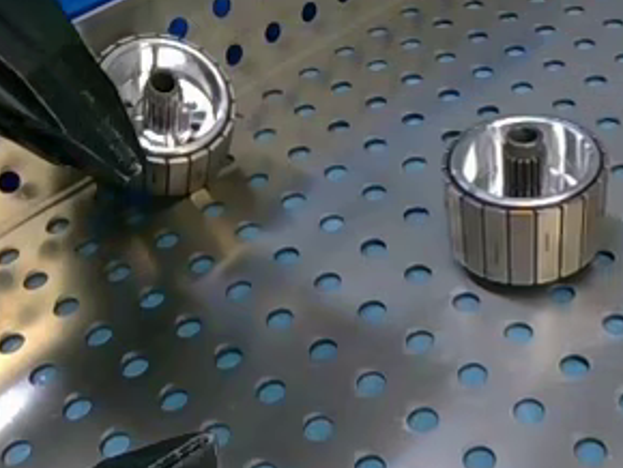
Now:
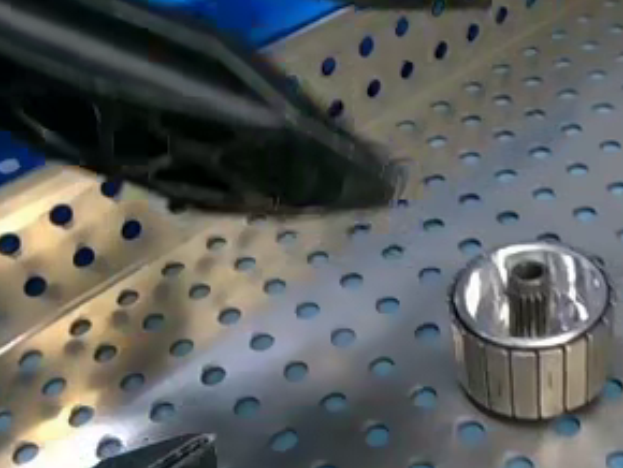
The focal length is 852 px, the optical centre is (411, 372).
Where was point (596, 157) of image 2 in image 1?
[571, 54]
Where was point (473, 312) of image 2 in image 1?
[471, 178]
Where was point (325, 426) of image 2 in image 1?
[319, 305]
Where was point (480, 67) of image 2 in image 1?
out of view
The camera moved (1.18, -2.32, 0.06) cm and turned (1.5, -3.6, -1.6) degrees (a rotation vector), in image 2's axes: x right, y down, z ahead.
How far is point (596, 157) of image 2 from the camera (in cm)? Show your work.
Match in image 1: (571, 54)
Lens distortion: small
Corrected for the turn = (571, 54) rotated by (-1.5, 3.6, 1.6) degrees = (634, 80)
Disparity in y = 80 - 157 = -77 px
Pixels from centre = 80 - 372 = -292 px
Depth = (focal length * move down - pixels from centre * move ahead) / disparity = (852 * (-2.32) - (-292) * 0.06) / (-77) = (-1976.64 - (-17.52)) / (-77) = -1959.12 / (-77) = 25.4 cm
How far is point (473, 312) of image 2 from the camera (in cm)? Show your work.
Match in image 1: (471, 178)
Lens distortion: small
Corrected for the turn = (471, 178) rotated by (-1.5, 3.6, 1.6) degrees = (530, 203)
Disparity in y = 203 - 312 = -109 px
Pixels from centre = 203 - 372 = -169 px
Depth = (focal length * move down - pixels from centre * move ahead) / disparity = (852 * (-2.32) - (-169) * 0.06) / (-109) = (-1976.64 - (-10.14)) / (-109) = -1966.5 / (-109) = 18.0 cm
